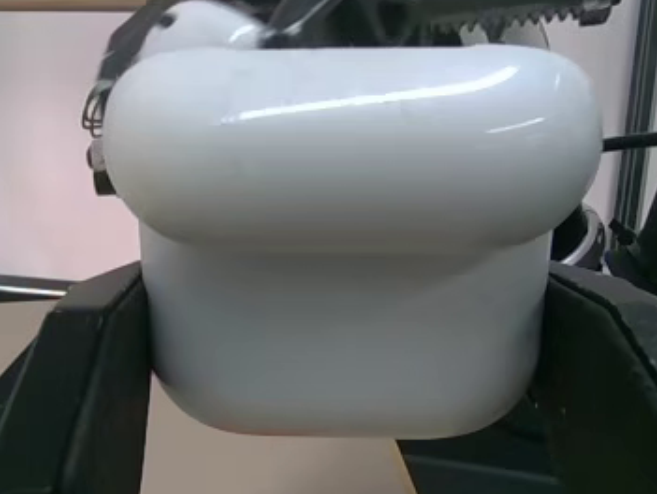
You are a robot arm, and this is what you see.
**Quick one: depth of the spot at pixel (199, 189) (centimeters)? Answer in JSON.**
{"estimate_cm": 7.4}

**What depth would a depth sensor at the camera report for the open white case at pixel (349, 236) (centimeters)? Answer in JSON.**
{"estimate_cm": 7.8}

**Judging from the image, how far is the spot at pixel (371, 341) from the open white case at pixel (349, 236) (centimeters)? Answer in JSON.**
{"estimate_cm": 1.6}

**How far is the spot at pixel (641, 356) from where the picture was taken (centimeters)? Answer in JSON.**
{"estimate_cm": 7.4}

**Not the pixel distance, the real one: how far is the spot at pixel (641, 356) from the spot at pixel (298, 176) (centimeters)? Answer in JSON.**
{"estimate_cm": 3.8}

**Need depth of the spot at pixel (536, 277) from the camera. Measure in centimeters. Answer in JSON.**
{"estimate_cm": 8.8}

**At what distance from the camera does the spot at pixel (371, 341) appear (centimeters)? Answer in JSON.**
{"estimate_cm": 8.8}

